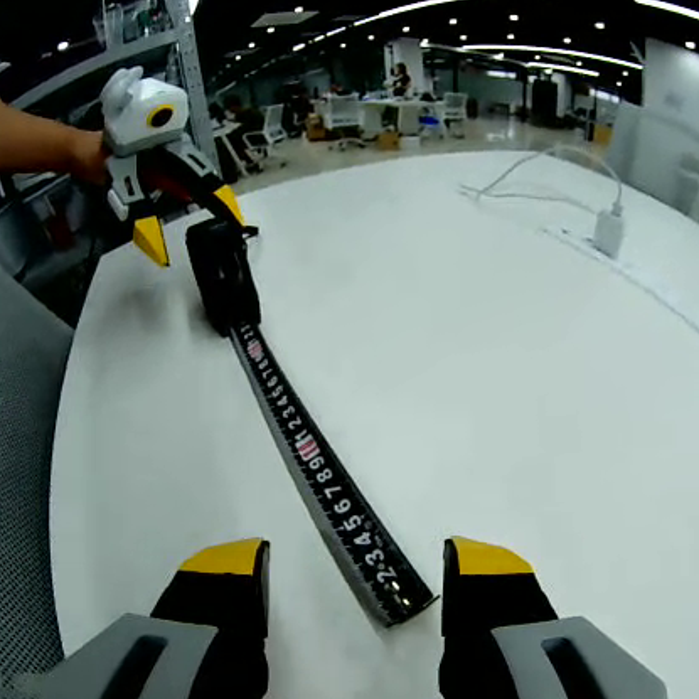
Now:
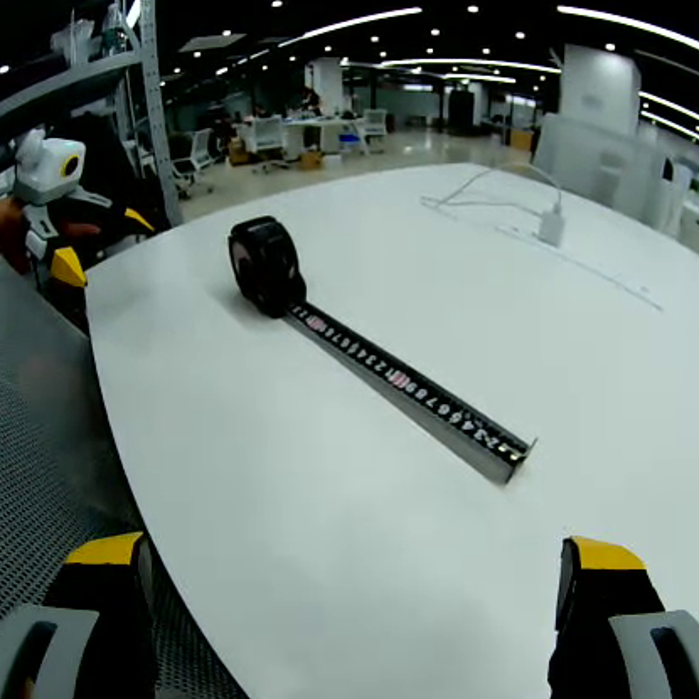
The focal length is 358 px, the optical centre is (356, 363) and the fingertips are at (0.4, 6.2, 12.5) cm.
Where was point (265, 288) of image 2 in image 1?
[211, 302]
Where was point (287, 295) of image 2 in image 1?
[235, 312]
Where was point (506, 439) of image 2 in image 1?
[406, 575]
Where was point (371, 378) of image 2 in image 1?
[279, 437]
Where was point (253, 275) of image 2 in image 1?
[205, 283]
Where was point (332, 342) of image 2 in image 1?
[260, 379]
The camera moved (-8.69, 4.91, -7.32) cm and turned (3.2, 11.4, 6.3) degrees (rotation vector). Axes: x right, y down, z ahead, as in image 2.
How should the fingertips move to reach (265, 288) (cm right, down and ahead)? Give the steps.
In image 1: (211, 302)
Lens distortion: small
With the camera's turn undone = (211, 302) rotated by (-3.2, -11.4, -6.3) degrees = (115, 339)
Shift in x = 115 − 265 = -150 px
Pixels from centre = 115 − 356 = -241 px
Depth = (focal length × move right − pixels from centre × move ahead) / shift = (358 × (-8.69) − (-241) × (-7.32)) / (-150) = (-3111.02 − 1764.12) / (-150) = -4875.14 / (-150) = 32.5 cm
Right of the camera ≈ -8.6 cm
Down from the camera ≈ -7.1 cm
Offset = (right, down, depth) − fingertips = (-8.6, -7.1, 32.5) − (0.4, 6.2, 12.5) = (-9.0, -13.3, 20.0) cm
Would the fingertips close on that exact spot? no
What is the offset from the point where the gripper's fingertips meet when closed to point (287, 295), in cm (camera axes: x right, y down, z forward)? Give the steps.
In image 1: (235, 312)
Lens distortion: small
With the camera's turn undone = (235, 312) rotated by (-3.2, -11.4, -6.3) degrees = (145, 347)
Shift in x = 145 − 287 = -142 px
Pixels from centre = 145 − 356 = -211 px
Depth = (focal length × move right − pixels from centre × move ahead) / shift = (358 × (-8.69) − (-211) × (-7.32)) / (-142) = (-3111.02 − 1544.52) / (-142) = -4655.54 / (-142) = 32.8 cm
Right of the camera ≈ -6.5 cm
Down from the camera ≈ -6.4 cm
Offset = (right, down, depth) − fingertips = (-6.5, -6.4, 32.8) − (0.4, 6.2, 12.5) = (-6.9, -12.6, 20.3) cm
Would the fingertips close on that exact spot? no
